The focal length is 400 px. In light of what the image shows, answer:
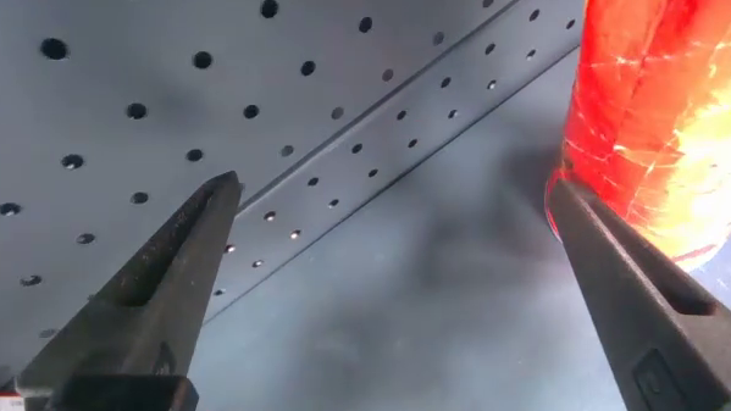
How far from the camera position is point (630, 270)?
89 millimetres

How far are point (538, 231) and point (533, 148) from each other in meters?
0.04

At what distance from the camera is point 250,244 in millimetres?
187

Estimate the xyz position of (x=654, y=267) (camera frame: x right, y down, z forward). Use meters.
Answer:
(0.065, 0.014, 0.089)

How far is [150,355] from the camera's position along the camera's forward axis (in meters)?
0.07

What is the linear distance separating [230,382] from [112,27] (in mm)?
164

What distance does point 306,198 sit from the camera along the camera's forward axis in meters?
0.18

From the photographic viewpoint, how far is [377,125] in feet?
0.57

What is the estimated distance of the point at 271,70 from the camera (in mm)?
129

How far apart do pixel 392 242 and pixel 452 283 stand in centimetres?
3.6

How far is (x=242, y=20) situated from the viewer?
0.11 metres

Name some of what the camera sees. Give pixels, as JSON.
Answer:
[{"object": "red can", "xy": [668, 98]}]

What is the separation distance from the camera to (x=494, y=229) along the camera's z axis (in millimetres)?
187

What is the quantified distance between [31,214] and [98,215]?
0.02 metres

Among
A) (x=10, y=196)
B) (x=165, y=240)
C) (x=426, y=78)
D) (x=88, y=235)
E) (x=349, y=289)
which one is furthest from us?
(x=349, y=289)

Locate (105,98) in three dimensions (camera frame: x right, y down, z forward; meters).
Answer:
(-0.072, -0.030, 0.109)

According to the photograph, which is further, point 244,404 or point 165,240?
point 244,404

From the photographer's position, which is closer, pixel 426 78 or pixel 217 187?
pixel 217 187
